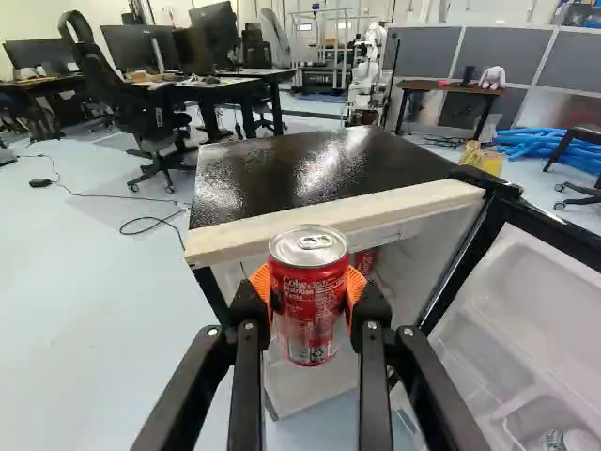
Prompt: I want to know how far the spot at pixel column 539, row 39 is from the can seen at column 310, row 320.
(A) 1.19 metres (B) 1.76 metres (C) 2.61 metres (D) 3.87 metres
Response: D

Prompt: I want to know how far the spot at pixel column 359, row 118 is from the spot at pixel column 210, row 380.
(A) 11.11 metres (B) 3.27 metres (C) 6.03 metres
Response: B

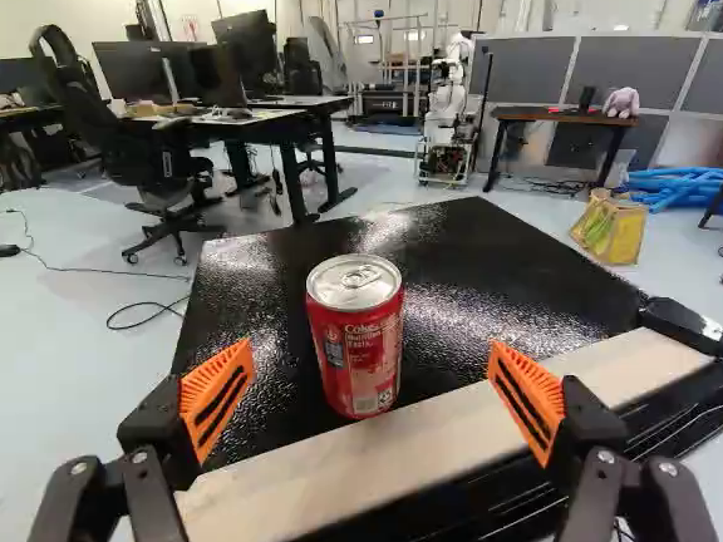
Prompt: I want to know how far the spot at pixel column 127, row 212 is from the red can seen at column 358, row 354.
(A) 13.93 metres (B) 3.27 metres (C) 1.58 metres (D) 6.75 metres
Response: B

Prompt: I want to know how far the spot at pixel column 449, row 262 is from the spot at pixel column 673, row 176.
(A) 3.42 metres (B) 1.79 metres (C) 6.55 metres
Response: A

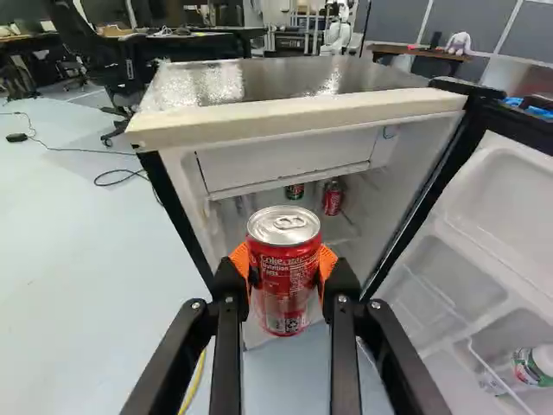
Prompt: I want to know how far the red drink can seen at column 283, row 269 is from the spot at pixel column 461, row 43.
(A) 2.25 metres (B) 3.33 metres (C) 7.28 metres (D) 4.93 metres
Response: B

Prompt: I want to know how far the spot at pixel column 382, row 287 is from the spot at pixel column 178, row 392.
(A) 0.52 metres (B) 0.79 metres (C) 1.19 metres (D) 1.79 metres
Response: A

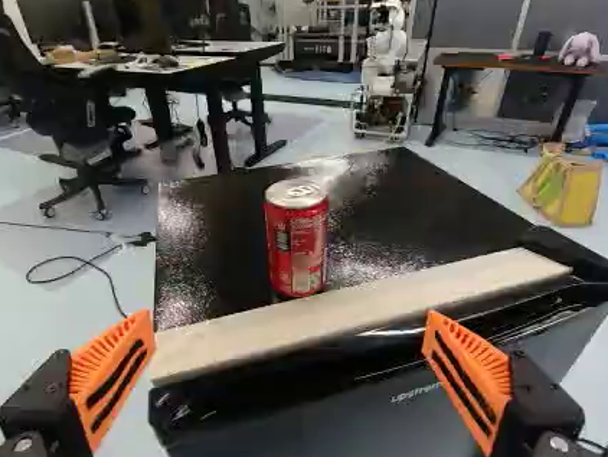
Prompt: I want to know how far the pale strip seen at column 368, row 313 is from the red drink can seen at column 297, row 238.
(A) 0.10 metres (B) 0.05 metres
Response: A

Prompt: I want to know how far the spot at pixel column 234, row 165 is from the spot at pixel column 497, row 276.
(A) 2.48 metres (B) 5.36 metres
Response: A

